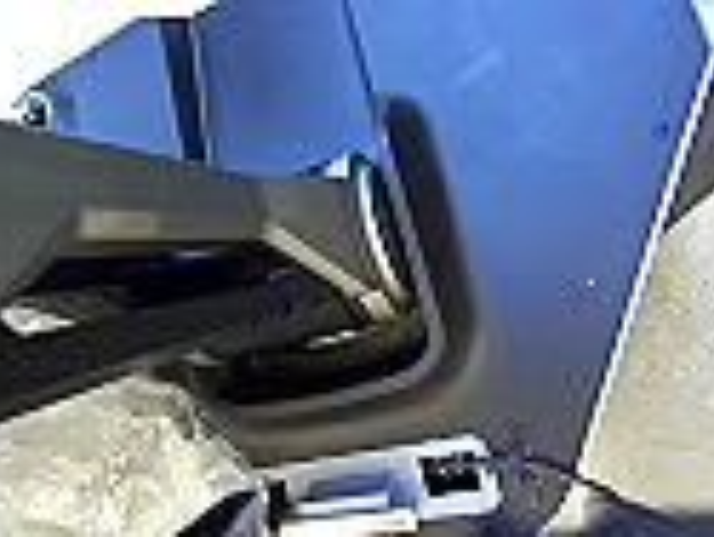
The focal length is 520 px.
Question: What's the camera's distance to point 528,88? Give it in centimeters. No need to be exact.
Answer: 39

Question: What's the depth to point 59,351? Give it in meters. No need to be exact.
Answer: 0.17

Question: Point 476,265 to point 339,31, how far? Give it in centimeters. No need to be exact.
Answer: 25

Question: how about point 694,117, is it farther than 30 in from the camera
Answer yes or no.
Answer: no

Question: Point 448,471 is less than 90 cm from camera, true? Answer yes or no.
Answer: yes

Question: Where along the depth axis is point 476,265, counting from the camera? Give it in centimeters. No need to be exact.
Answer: 39

